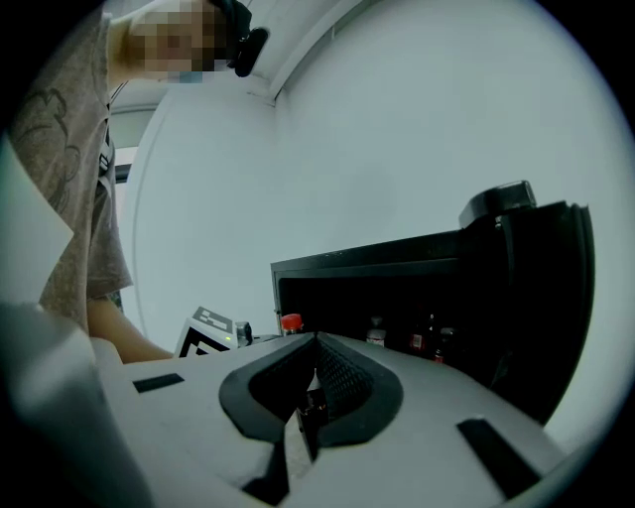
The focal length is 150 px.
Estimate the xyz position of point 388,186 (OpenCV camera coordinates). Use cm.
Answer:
(26.2, -25.3, 50.2)

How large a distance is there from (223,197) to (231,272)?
1.517ft

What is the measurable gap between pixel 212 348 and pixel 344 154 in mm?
806

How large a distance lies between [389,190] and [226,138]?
117.9cm

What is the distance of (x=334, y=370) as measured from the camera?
7.7 cm

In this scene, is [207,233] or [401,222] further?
[207,233]

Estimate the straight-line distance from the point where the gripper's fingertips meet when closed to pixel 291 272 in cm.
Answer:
16.7

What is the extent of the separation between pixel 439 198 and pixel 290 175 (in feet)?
2.93

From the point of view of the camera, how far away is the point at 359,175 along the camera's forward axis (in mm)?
587

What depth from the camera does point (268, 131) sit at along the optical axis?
105.4 cm

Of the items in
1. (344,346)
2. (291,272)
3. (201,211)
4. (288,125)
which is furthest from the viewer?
(288,125)

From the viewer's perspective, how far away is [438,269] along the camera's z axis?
3.87 inches

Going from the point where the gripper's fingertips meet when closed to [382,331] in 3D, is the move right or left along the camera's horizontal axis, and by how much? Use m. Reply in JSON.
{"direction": "right", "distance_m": 0.202}

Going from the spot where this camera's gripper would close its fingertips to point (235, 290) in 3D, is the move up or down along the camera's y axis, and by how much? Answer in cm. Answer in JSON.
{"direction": "down", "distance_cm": 15.5}

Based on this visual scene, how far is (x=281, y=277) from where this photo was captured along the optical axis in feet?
0.98

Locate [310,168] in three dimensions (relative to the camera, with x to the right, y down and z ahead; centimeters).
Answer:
(-4.8, -50.2, 81.0)

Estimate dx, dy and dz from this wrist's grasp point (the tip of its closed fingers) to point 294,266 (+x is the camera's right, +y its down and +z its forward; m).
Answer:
(-0.035, -0.031, 0.153)

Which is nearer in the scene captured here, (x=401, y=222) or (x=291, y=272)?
(x=291, y=272)

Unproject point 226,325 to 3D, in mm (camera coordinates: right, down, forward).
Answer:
(-116, 92, 162)

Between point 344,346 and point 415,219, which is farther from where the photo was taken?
point 415,219

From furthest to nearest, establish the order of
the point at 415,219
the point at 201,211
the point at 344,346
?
the point at 201,211, the point at 415,219, the point at 344,346

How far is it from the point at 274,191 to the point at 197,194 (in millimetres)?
504

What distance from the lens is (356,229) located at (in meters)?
0.61

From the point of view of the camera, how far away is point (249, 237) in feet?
2.87

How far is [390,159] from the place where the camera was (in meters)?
0.48

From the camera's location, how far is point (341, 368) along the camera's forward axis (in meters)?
0.07

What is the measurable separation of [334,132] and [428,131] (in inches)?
18.90
